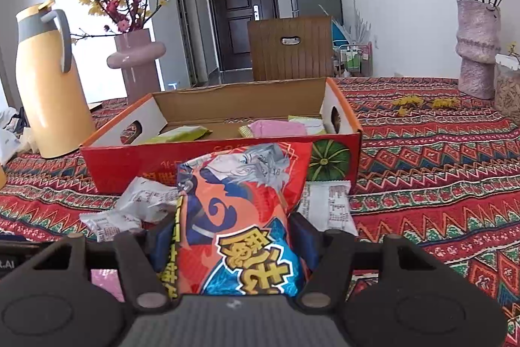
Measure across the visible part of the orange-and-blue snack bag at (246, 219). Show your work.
Actual size ≈ 4.6 cm
Opposite edges: (180, 219), (287, 219)
Size in pixels = 287 - 180 = 107 px
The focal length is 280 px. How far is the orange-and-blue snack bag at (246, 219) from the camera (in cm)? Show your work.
Depth = focal length * actual size / size in pixels = 280 * 4.6 / 107 = 12.0 cm
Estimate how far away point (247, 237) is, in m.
0.11
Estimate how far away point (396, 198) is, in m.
0.25
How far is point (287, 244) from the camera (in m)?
0.10
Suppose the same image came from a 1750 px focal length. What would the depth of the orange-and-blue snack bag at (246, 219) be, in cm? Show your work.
Depth = focal length * actual size / size in pixels = 1750 * 4.6 / 107 = 75.2 cm
